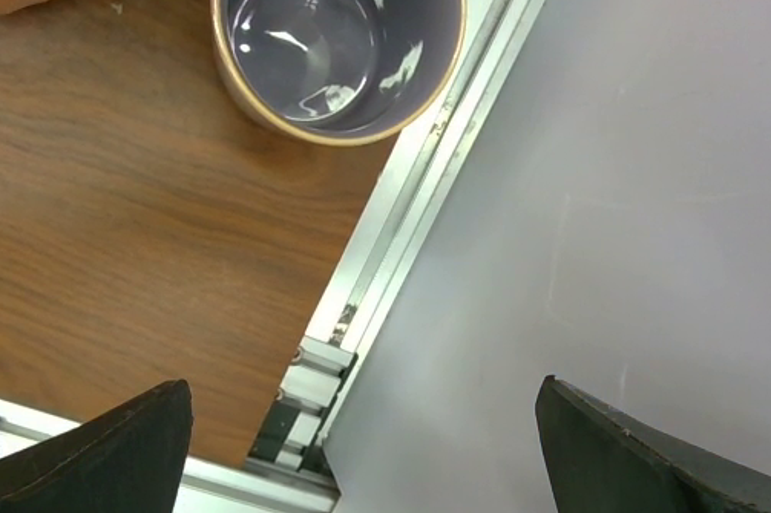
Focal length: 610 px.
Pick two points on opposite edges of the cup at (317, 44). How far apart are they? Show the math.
Physical span ≈ 8.4 cm
Edges: (215, 44), (460, 44)
Span in the image = 460 - 215 = 245 px
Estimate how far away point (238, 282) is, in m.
0.333
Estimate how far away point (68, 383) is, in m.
0.329
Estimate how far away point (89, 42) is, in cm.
28.1
